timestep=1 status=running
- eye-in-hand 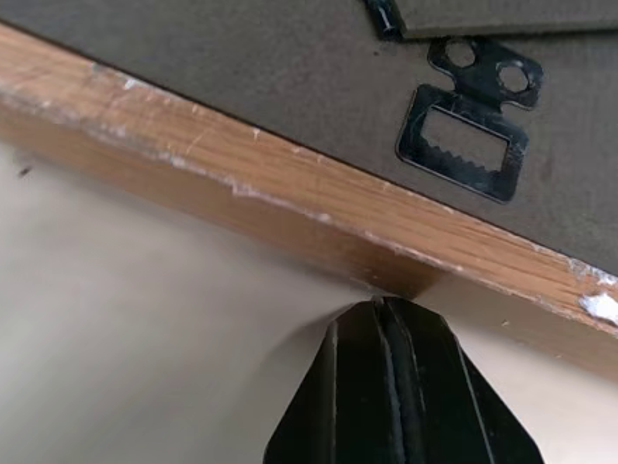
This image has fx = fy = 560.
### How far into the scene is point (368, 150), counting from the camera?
It's about 0.085 meters away.

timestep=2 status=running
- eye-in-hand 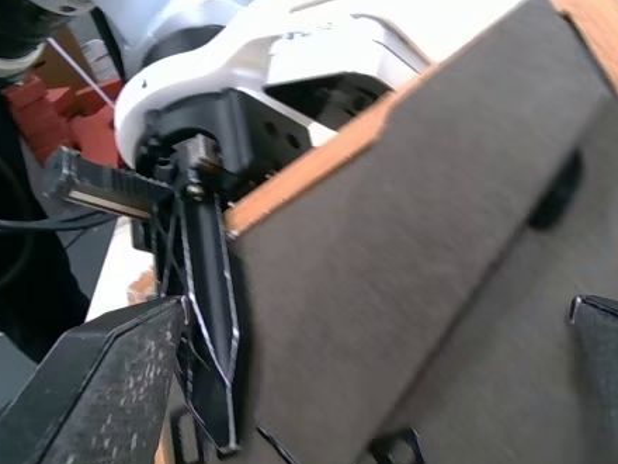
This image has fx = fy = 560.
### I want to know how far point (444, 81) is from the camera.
0.119 meters from the camera.

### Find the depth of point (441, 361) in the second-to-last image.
0.071 meters or so.

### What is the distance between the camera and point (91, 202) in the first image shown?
Somewhere near 0.097 meters.

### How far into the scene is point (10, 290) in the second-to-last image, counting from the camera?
Estimated at 0.093 meters.

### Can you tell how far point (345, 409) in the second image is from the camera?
The depth is 0.116 meters.

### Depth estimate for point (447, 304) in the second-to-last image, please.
Its depth is about 0.088 meters.

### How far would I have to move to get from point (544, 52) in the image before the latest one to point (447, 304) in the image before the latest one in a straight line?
Roughly 0.053 meters.

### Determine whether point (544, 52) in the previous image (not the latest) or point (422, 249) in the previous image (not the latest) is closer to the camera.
point (422, 249) in the previous image (not the latest)

